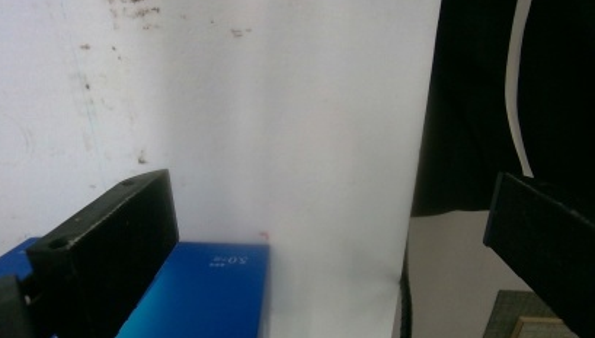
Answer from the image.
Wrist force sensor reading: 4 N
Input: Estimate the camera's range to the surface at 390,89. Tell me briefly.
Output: The camera is 27.2 cm from the surface at 390,89.
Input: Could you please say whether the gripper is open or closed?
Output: It is open
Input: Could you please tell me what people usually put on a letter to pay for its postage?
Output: A stamp
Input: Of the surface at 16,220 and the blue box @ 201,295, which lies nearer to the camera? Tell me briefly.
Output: It looks like the blue box @ 201,295 is nearer.
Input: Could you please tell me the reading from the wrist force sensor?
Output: 4 N
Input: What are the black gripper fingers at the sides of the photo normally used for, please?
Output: They are used for grasping and holding objects.
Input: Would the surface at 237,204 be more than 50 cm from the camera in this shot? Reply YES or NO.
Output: NO
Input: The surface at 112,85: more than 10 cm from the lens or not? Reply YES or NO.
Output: YES
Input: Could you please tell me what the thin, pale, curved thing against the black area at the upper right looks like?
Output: A white cable or cord
